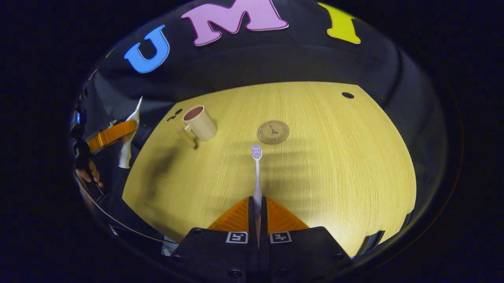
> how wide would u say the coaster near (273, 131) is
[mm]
Somewhere near 89 millimetres.
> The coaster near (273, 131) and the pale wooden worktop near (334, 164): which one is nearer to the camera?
the pale wooden worktop
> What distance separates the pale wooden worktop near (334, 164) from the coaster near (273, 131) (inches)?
Just about 7.4 inches.
